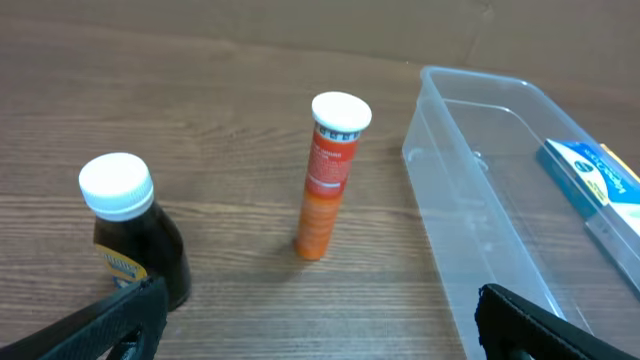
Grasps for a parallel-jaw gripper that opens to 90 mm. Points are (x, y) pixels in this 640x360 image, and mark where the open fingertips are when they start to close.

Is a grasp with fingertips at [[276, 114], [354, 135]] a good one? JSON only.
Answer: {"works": false, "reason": "finger_hits_object"}

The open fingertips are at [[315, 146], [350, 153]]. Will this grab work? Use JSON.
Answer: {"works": false, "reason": "too_narrow"}

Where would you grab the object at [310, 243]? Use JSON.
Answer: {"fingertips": [[289, 140], [376, 159]]}

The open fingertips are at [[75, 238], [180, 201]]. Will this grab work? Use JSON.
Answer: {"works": true}

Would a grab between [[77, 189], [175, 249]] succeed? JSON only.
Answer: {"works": true}

